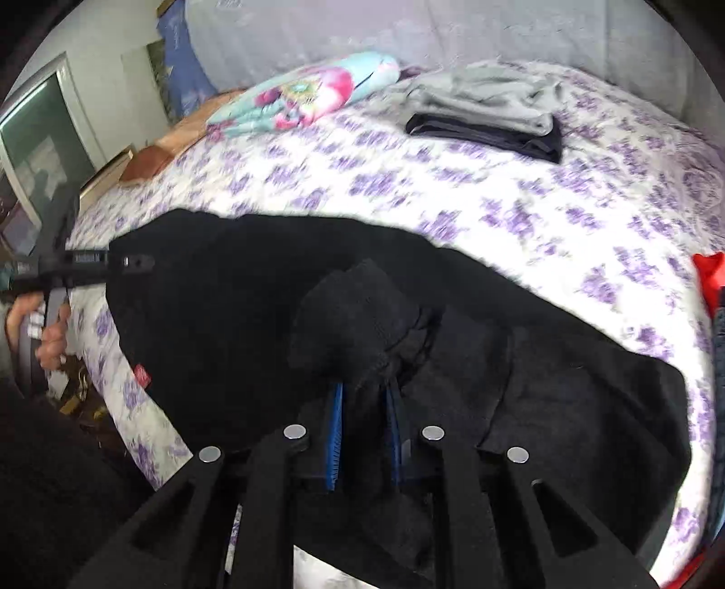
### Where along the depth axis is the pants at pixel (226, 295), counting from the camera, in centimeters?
The depth is 19.2 centimeters.

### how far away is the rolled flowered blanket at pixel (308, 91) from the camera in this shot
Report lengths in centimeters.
Roughly 43.5 centimeters.

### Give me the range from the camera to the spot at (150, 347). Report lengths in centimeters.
I'd say 17.9 centimeters.

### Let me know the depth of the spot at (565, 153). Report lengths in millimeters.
That's 326 millimeters.

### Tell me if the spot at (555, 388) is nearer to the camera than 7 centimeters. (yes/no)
no

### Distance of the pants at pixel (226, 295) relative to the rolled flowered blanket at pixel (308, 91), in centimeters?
Roughly 49.5 centimeters.

